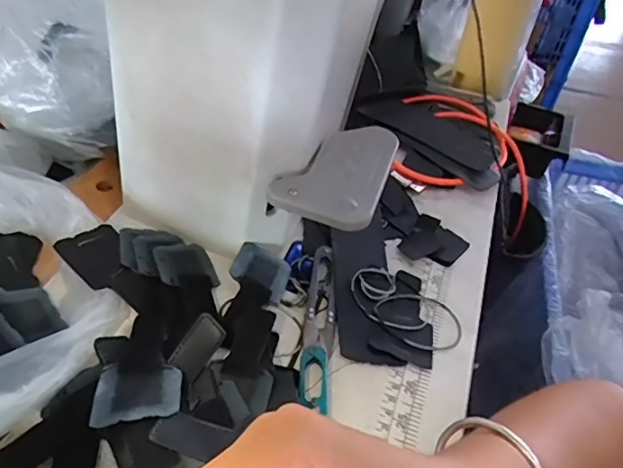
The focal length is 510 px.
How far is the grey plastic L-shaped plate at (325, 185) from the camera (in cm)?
35.7
